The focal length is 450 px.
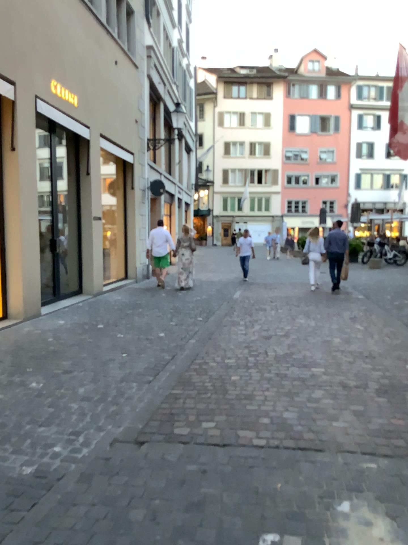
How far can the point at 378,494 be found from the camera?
227 cm

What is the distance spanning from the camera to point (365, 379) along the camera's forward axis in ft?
13.4

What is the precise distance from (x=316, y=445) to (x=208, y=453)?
0.69m

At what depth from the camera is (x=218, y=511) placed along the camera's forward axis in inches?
85.0

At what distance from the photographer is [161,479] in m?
2.45

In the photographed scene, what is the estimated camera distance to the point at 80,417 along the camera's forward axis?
3328mm

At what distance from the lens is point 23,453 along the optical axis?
2752 mm

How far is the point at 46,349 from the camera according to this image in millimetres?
4934

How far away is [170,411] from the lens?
3426mm

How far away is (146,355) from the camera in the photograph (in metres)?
4.88

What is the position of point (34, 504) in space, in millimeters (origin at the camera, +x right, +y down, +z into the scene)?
(-842, 1183, 2234)

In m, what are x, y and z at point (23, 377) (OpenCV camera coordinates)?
(-1.65, 1.01, 4.12)

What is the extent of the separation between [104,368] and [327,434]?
234 centimetres

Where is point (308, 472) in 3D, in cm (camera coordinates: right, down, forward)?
(58, 114, 248)

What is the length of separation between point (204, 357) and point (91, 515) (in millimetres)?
2706
